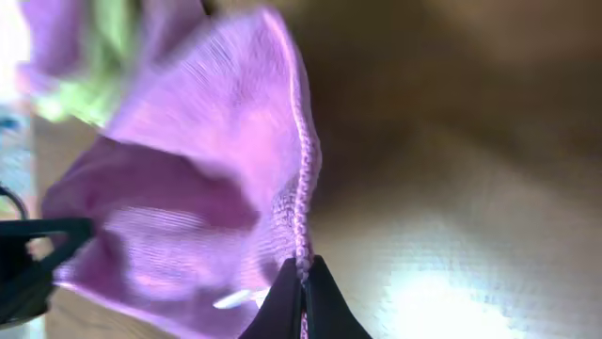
From where the picture was taken, the spot at [578, 279] is about 118 mm away.
Between the spot at [140, 62] and the spot at [362, 296], the lens is nearest to the spot at [362, 296].
Judging by eye, the spot at [22, 283] is 186 mm from the camera.
